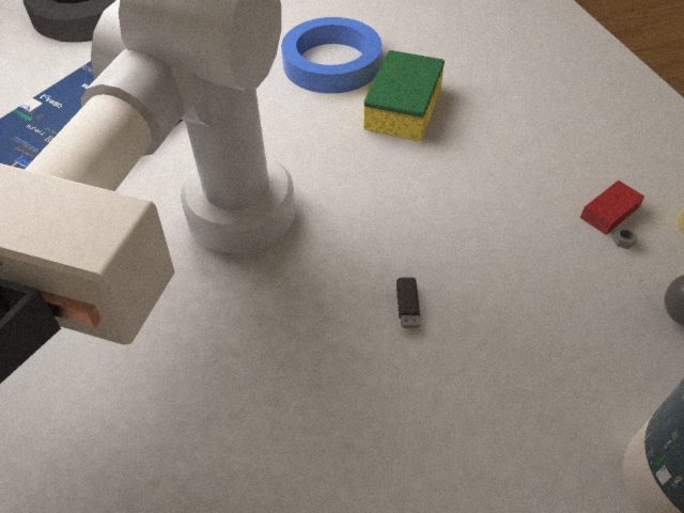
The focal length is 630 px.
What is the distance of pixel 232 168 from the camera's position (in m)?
0.48

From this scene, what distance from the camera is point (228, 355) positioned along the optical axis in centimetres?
46.9

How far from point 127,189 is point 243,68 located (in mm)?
231

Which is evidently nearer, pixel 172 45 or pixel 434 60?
pixel 172 45

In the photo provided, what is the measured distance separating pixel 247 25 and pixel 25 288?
0.667 ft

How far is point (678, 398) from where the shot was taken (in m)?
0.35

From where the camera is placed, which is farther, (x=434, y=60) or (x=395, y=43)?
(x=395, y=43)

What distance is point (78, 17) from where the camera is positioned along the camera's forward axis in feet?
2.31

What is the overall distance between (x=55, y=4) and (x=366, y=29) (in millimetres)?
353

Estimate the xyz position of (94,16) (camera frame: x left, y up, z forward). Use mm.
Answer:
(278, 269, 710)

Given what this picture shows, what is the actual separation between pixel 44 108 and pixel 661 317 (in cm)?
58.4

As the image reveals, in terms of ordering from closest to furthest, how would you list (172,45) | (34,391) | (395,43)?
(172,45) < (34,391) < (395,43)

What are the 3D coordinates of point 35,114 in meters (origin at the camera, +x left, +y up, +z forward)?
(0.296, 0.137, 0.613)

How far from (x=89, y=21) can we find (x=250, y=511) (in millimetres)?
574

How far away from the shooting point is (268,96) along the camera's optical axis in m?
0.66

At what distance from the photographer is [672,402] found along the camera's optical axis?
1.157 feet

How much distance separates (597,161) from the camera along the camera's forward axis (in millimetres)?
594

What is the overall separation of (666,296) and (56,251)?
415 mm

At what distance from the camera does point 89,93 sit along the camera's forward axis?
0.39 metres

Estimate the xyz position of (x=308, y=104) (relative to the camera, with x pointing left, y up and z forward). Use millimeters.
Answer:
(35, 157, 654)

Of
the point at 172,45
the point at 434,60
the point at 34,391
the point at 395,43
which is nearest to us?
the point at 172,45

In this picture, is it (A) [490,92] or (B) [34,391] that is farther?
(A) [490,92]

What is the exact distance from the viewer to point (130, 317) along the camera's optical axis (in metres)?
0.32
